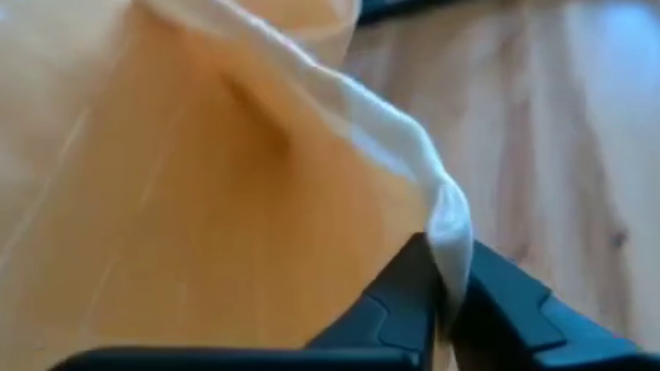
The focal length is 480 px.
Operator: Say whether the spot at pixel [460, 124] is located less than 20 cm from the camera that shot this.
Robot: no
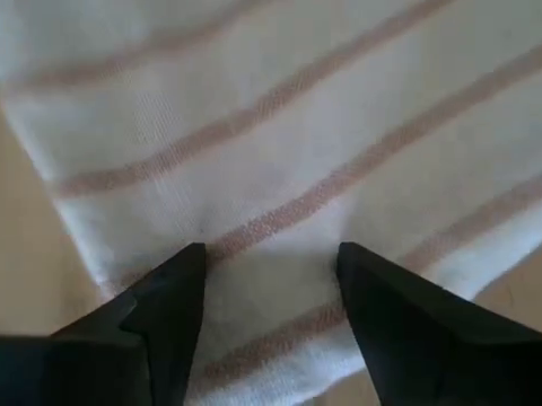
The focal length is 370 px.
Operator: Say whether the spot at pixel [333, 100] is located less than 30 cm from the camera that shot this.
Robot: yes
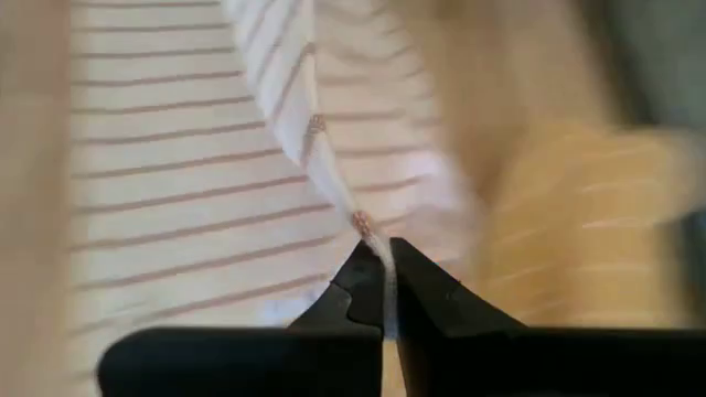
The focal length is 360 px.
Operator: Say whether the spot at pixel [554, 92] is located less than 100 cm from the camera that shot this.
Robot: yes
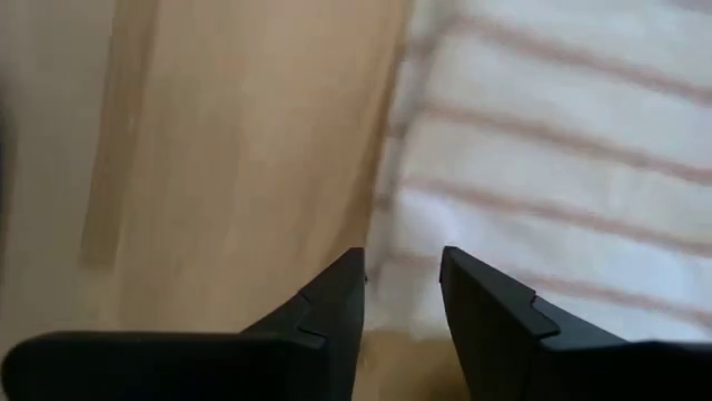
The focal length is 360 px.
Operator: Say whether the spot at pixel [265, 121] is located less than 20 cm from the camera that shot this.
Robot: yes
